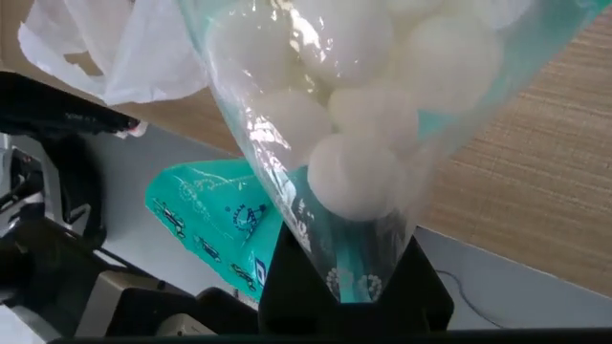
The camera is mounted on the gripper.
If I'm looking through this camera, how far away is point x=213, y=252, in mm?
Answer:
~114 mm
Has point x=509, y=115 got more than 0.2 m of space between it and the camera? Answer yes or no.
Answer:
yes
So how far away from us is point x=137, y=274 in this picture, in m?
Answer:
~0.448 m
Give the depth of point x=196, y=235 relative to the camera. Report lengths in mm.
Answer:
~110 mm
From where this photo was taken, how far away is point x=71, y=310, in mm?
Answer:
~437 mm
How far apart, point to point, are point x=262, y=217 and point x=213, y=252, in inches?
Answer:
~0.9 in
